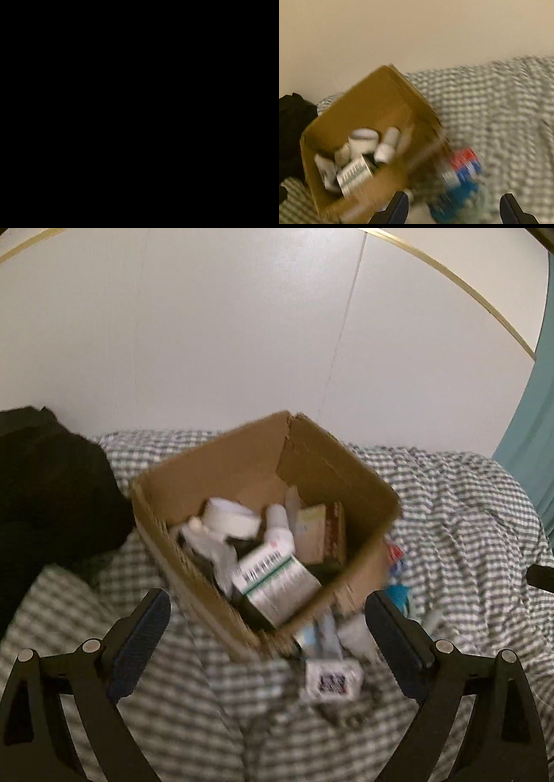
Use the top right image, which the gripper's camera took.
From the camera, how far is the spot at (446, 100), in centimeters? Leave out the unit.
46.6
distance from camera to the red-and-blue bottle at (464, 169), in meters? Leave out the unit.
0.322
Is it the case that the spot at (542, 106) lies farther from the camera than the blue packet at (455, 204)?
yes
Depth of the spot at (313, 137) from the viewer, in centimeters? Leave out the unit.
38.3
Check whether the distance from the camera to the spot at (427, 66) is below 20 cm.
no
